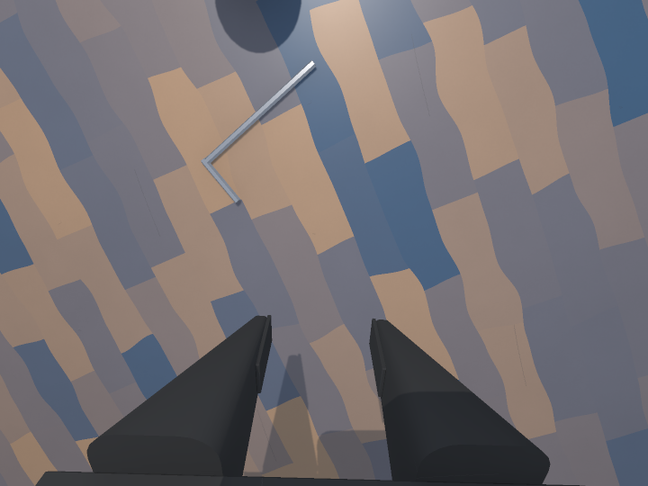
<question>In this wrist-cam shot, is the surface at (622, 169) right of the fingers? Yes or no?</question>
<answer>Yes</answer>
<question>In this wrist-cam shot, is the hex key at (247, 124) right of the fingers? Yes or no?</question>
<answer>No</answer>
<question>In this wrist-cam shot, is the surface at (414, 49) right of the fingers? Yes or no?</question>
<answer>Yes</answer>
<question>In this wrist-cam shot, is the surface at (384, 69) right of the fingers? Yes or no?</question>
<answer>Yes</answer>
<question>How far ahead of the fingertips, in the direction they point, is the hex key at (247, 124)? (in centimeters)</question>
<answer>6.6 cm or so.</answer>
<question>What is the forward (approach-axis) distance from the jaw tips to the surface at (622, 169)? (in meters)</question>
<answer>Approximately 0.050 m.</answer>
